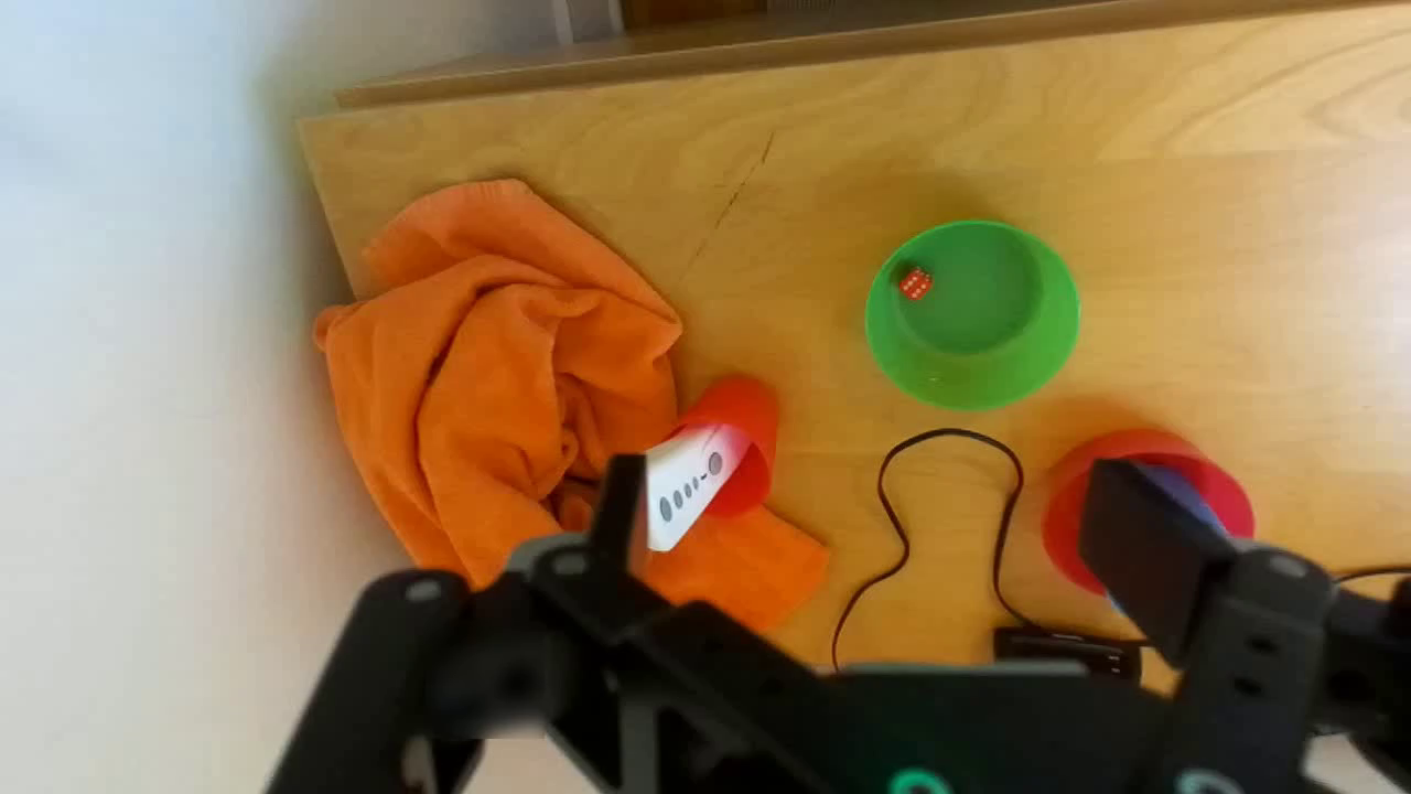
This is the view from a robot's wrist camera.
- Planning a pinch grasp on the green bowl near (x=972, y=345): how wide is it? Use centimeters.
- I'd put it at 11.9 cm.
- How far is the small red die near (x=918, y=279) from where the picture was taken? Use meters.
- It's roughly 0.493 m from the lens.
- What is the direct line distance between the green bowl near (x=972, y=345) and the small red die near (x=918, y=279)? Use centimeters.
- Roughly 6.4 cm in a straight line.
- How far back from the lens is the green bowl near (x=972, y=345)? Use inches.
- The depth is 20.5 in.
